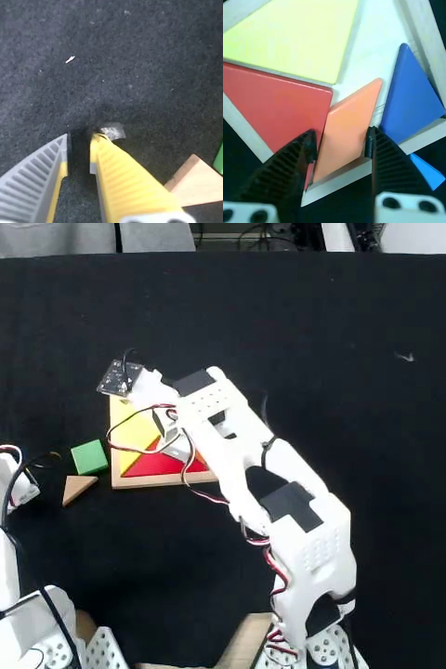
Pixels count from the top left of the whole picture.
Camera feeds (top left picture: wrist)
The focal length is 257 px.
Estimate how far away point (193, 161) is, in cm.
12.7
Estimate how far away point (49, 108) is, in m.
0.120
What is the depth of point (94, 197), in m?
0.133
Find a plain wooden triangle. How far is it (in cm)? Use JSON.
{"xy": [200, 181], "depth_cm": 12.7}
